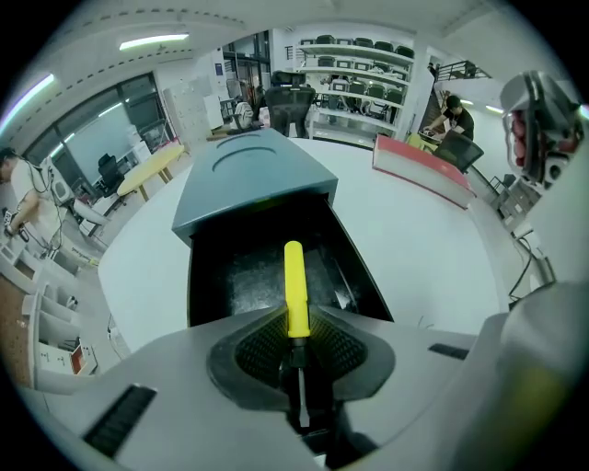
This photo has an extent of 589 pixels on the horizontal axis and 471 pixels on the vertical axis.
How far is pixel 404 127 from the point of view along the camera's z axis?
73.26 inches

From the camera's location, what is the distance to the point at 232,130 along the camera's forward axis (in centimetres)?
192.2

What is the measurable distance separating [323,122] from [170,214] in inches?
149.25

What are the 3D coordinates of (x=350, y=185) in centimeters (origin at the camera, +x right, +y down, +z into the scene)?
(9.9, -9.7, 24.1)

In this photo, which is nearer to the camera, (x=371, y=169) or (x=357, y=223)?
(x=357, y=223)

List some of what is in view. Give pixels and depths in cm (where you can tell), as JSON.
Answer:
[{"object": "screwdriver", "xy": [296, 285]}, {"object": "box", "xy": [251, 174], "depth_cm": 14.3}]

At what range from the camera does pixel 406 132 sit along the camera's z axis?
1928 mm

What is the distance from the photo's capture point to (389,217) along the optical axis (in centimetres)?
19.5

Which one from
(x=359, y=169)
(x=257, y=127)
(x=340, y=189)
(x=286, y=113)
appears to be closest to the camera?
(x=340, y=189)

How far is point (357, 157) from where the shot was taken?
0.316 metres

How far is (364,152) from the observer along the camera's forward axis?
342 millimetres

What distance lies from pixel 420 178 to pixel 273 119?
1.582 meters

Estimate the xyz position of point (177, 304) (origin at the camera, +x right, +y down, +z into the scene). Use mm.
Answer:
(-139, 78, 123)

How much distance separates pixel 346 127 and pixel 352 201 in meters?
3.750

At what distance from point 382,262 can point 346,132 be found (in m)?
3.529

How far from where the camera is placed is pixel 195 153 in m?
2.730

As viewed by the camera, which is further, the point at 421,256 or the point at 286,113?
the point at 286,113

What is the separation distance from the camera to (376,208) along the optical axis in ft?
0.676
